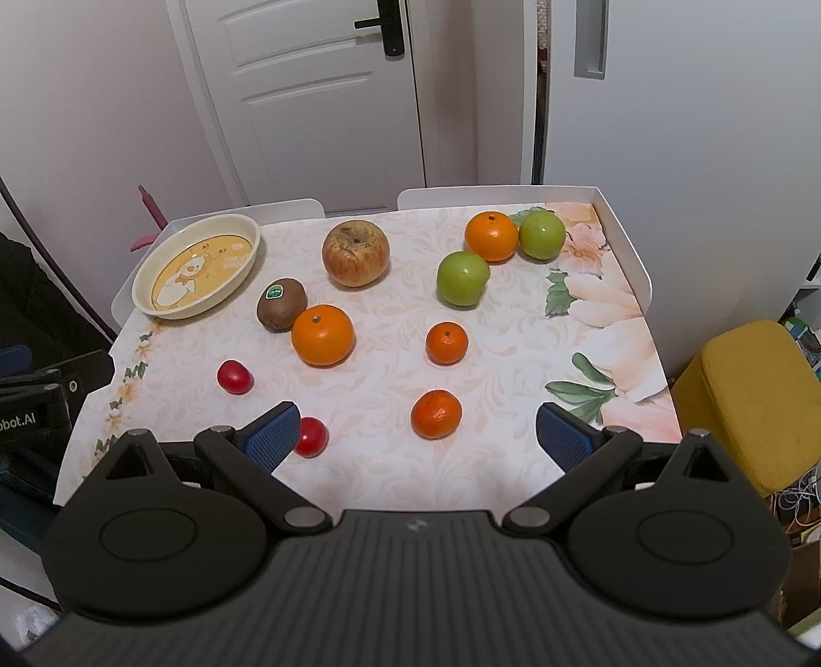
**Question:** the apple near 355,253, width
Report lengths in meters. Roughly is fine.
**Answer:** I'd estimate 0.07 meters.

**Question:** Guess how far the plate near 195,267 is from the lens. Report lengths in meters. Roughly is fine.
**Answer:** Estimated at 0.47 meters.

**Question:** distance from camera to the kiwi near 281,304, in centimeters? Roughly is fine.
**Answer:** About 37 centimeters from the camera.

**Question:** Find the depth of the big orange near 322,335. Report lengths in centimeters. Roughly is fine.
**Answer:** The depth is 33 centimeters.

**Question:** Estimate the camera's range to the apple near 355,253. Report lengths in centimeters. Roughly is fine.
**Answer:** Its depth is about 38 centimeters.

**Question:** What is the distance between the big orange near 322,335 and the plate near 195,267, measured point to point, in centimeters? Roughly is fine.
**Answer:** It comes to 28 centimeters.

